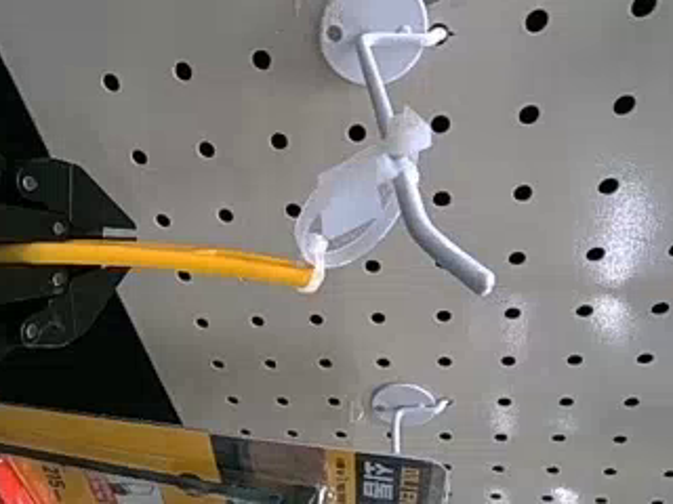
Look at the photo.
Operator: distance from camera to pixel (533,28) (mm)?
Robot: Approximately 141 millimetres.
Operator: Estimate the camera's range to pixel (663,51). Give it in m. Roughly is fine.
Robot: Approximately 0.14 metres.
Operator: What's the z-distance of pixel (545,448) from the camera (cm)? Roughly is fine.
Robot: Approximately 25 centimetres.
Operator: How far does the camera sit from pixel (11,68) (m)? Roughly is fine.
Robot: Approximately 0.16 metres.
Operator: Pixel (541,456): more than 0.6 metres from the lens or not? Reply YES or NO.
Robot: NO.
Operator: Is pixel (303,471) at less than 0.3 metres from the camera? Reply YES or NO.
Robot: YES.
